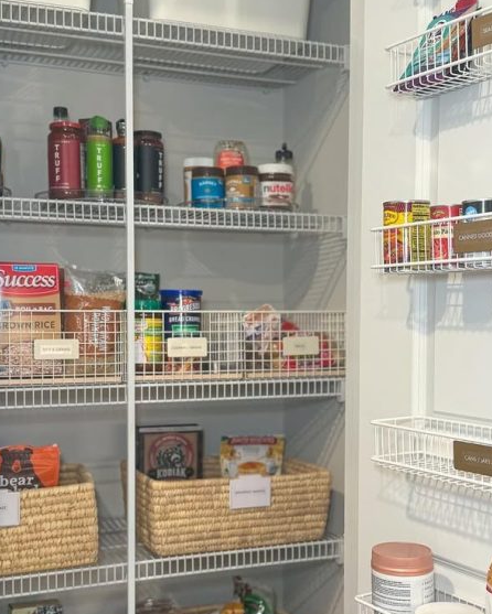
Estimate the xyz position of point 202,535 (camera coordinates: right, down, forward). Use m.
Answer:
(-0.11, 0.55, 2.26)

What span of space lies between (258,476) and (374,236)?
0.76 meters

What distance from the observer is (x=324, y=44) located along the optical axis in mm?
2405

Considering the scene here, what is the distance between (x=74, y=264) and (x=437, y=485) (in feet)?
4.30

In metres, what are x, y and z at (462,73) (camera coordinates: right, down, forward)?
(0.34, -0.36, 1.51)

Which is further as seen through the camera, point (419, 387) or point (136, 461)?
point (136, 461)

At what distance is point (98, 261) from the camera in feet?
8.60

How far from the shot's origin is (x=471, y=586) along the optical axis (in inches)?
60.7

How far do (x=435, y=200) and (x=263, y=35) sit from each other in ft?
2.82

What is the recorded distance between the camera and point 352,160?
6.62 feet

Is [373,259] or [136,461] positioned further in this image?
[136,461]

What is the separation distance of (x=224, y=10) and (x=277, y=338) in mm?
790

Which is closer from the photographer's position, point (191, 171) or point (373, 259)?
point (373, 259)

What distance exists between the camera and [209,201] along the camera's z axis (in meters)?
2.37

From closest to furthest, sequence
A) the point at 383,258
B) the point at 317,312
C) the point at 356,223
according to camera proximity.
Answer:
1. the point at 383,258
2. the point at 356,223
3. the point at 317,312

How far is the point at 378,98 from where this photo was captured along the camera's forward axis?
1832 mm

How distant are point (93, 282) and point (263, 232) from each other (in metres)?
0.58

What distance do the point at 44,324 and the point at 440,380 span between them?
3.15 ft

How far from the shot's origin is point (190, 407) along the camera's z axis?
106 inches

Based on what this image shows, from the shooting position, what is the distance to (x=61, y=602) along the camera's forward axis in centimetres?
252

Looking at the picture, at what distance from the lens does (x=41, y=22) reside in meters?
2.20

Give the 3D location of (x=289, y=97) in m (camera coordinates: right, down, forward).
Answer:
(0.13, -0.60, 2.81)

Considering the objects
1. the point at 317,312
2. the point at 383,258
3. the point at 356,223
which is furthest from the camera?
the point at 317,312
